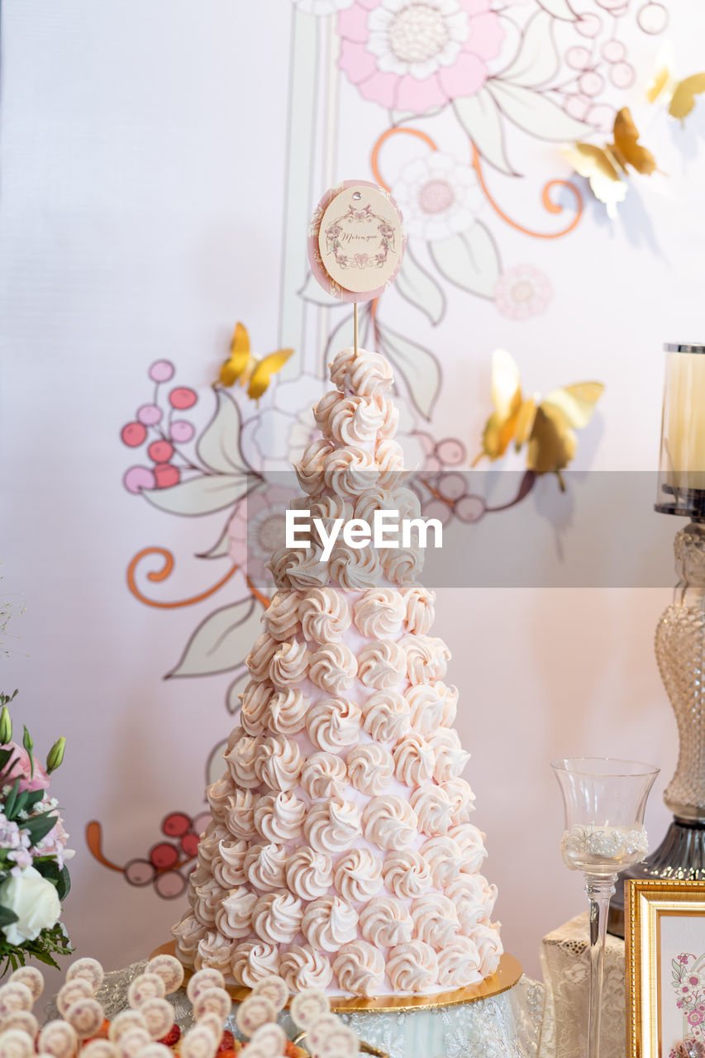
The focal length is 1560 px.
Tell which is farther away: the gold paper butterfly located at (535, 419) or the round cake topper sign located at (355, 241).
gold paper butterfly
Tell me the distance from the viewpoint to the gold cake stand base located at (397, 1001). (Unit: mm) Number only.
1046
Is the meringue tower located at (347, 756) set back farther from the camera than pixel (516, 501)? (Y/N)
N
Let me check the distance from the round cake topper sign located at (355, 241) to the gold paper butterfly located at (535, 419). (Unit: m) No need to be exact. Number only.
0.38
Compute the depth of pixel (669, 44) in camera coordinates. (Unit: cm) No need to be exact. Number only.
146
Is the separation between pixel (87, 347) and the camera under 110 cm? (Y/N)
N
